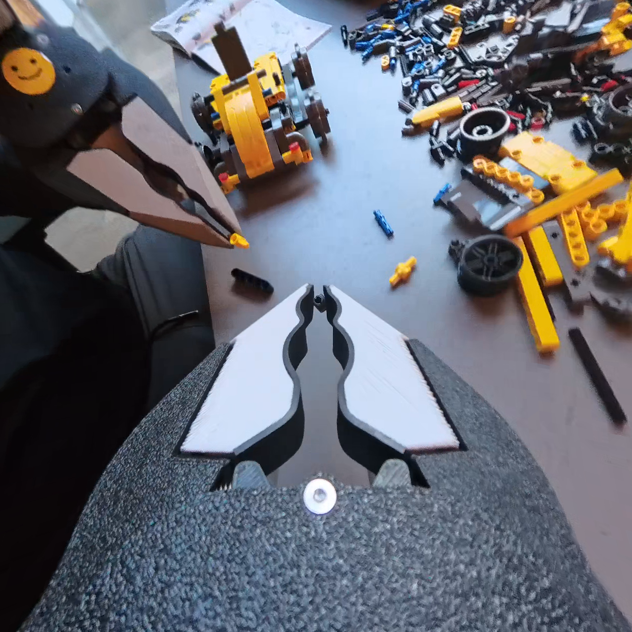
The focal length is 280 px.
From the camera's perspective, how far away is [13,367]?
8.85 inches

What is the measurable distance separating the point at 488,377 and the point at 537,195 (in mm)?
122

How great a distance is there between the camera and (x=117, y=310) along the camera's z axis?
323 mm

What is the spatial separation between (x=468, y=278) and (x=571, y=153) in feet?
0.407

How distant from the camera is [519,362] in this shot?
15.0 cm

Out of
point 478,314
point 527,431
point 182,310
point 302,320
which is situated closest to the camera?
point 302,320

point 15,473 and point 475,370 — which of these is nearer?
point 475,370

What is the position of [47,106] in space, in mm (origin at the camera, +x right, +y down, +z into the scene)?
(-155, -121, 166)

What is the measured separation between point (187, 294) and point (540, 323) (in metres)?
0.356

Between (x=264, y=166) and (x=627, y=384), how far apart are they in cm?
27.0

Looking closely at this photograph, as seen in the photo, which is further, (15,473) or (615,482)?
(15,473)

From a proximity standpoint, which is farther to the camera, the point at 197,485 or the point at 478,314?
the point at 478,314

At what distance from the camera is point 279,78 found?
245 mm

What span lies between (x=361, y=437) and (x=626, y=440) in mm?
144

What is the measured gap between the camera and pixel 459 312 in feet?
0.554

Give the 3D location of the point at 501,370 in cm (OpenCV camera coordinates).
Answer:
(10.1, 3.0, 15.1)

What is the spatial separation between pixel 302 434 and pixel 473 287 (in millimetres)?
138

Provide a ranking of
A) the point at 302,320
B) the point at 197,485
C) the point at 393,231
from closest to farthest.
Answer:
the point at 197,485, the point at 302,320, the point at 393,231

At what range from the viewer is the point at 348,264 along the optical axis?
8.10 inches

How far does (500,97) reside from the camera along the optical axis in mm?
215

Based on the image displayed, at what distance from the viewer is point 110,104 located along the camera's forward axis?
0.176 m

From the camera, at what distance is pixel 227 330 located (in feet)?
0.708

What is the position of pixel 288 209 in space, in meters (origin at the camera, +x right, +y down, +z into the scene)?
(-0.024, -0.093, 0.246)
